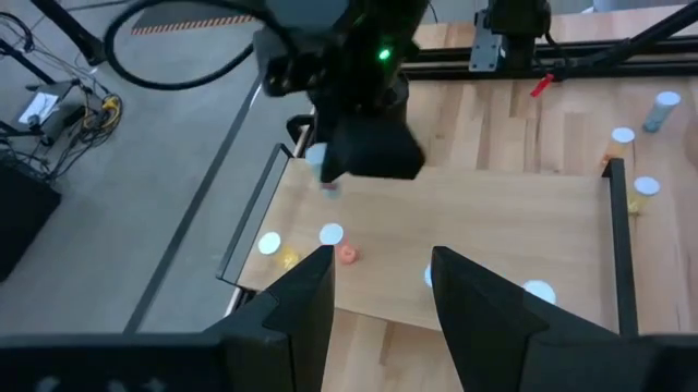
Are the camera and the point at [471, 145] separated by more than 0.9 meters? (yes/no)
no
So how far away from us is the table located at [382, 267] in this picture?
around 0.399 meters
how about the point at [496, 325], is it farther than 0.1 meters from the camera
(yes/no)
no
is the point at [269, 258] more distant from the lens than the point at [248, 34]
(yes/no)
no
